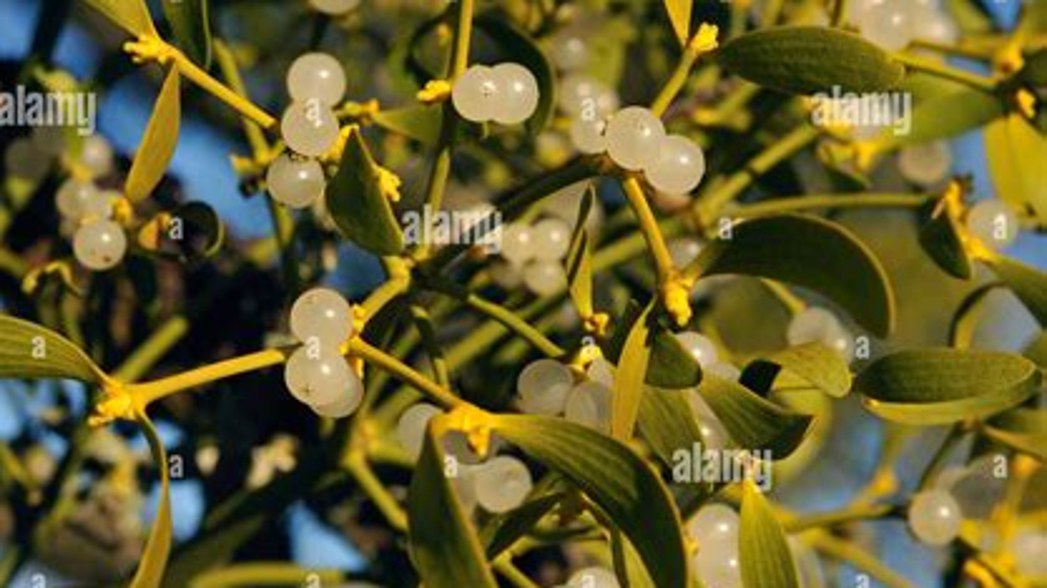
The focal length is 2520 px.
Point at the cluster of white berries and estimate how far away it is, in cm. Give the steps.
Pixel: (307, 129)
Edge pixels: (292, 207), (322, 54)
Span in pixels = sqrt((322 - 292)^2 + (207 - 54)^2) = 156 px
Actual span: about 3.2 cm
Depth = focal length * actual span / span in pixels = 2520 * 3.2 / 156 = 51.7 cm
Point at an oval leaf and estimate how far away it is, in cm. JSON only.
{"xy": [613, 493], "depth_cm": 46.8}
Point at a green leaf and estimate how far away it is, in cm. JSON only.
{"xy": [154, 541], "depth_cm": 48.7}
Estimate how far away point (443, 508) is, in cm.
46.1
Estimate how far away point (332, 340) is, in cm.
50.3
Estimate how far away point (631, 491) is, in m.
0.464
